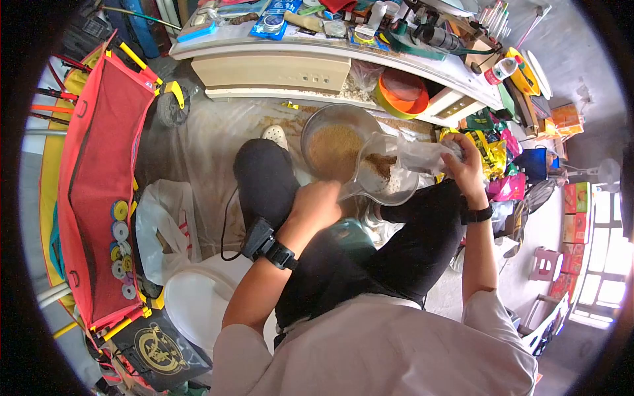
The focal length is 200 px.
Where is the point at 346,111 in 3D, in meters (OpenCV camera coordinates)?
(0.080, -0.366, 0.843)

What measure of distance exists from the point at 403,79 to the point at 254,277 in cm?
86.0

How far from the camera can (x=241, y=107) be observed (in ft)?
2.675

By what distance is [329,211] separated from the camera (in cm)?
36.3

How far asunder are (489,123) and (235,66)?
51.50 inches

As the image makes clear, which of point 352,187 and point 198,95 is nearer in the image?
point 352,187

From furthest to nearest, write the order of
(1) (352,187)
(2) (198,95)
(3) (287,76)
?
(2) (198,95), (3) (287,76), (1) (352,187)

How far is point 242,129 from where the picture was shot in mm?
825

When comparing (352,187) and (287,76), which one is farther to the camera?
(287,76)

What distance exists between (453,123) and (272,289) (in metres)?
1.098

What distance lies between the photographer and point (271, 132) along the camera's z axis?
0.786 meters

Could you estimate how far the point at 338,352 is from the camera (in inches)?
8.61

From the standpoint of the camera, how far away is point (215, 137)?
2.653 feet

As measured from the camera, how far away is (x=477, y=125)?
34.46 inches

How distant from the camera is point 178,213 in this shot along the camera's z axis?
0.650m

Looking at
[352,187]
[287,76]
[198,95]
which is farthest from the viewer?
[198,95]

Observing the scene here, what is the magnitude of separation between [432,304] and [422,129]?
971mm

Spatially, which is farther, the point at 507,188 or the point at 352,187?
the point at 507,188

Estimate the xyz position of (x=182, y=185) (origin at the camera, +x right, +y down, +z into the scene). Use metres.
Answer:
(-0.611, -0.036, 0.686)

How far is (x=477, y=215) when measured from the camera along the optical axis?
11.75 inches

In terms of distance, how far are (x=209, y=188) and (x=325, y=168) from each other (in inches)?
21.04

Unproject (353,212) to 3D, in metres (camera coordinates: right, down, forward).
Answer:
(0.108, 0.079, 0.862)

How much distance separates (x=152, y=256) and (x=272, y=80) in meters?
0.850
